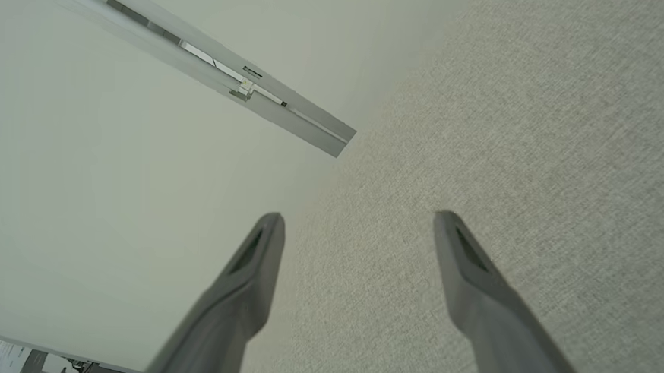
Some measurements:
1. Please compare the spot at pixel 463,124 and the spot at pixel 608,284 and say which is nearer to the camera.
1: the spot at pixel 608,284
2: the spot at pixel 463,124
1
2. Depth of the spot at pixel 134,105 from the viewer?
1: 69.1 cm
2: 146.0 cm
1
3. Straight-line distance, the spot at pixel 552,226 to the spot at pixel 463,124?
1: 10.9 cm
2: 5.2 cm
1
